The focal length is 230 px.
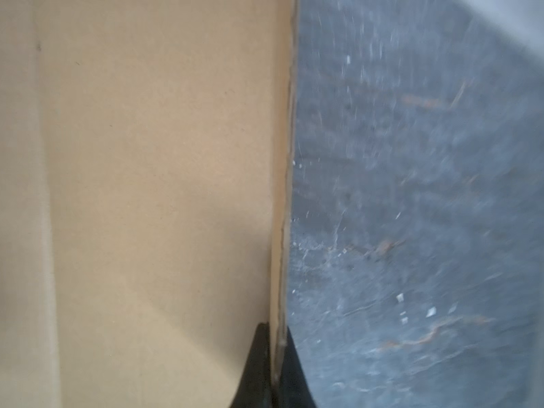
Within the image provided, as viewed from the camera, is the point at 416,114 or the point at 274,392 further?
the point at 416,114

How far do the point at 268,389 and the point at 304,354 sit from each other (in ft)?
0.59

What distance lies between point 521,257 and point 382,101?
279 mm

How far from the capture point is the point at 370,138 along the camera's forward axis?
25.9 centimetres

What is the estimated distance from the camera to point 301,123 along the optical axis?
23.9 cm

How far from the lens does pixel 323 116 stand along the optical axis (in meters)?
0.25

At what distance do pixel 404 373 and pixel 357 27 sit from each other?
371 millimetres

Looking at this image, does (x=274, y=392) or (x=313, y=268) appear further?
(x=313, y=268)

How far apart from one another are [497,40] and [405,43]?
163 mm

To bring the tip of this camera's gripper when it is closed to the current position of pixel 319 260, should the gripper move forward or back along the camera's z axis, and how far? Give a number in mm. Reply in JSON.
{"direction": "forward", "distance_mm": 140}

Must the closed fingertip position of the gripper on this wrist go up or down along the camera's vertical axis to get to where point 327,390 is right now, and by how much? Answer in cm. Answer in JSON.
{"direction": "down", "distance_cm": 12.4}

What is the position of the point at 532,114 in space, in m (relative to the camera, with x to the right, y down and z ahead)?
(0.381, -0.122, 0.330)

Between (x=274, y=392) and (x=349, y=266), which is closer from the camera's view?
(x=274, y=392)

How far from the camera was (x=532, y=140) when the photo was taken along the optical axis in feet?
1.07

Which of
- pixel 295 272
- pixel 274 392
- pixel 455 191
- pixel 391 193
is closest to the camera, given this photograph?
pixel 274 392

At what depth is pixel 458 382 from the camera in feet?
0.88

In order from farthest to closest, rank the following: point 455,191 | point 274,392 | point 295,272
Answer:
1. point 455,191
2. point 295,272
3. point 274,392

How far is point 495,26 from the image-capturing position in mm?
323

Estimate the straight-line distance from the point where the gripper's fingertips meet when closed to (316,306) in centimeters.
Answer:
15.0

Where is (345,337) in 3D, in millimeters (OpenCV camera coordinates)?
(76, 130, 236)

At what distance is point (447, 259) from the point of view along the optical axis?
27.5 cm

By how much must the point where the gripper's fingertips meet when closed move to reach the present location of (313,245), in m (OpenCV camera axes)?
(0.043, -0.010, 0.140)

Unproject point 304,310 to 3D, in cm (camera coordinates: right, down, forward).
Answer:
(3.2, 9.9, 22.7)

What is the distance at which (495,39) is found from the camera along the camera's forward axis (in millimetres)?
321

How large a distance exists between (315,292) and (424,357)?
0.15 m

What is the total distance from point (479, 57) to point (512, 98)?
75 millimetres

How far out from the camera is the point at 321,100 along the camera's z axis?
0.810 ft
